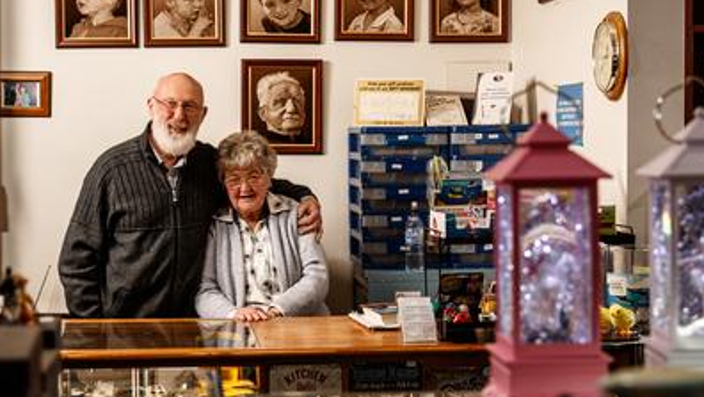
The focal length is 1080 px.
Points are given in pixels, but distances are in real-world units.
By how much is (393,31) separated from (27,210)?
215cm

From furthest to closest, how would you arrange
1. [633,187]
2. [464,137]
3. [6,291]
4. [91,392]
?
1. [464,137]
2. [633,187]
3. [91,392]
4. [6,291]

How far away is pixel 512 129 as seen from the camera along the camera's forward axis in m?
5.21

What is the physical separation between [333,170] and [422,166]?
71 cm

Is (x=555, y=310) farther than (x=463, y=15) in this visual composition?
No

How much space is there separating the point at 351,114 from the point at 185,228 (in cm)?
137

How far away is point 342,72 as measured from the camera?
5.76 m

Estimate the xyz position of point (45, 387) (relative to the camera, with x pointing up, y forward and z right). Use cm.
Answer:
(-33, 189, -53)

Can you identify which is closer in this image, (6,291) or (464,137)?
(6,291)

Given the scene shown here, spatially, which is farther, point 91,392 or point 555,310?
point 91,392

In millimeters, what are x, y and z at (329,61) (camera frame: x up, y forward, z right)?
(733, 5753, -119)

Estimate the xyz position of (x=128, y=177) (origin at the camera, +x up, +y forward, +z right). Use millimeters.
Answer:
(96, 4836, -1002)

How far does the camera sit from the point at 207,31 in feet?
18.5

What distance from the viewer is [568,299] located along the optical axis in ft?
6.85

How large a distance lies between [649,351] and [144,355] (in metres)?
1.74

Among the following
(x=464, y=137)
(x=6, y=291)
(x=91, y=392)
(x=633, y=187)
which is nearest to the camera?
(x=6, y=291)

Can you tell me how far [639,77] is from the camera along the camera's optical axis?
4033mm

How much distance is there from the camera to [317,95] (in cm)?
572

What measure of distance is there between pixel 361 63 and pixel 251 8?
66 centimetres

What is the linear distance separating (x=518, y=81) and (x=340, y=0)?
1.04 meters

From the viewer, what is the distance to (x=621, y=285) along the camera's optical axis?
384 centimetres

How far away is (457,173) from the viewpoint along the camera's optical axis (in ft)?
16.9

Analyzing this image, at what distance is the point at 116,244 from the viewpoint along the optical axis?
4845mm
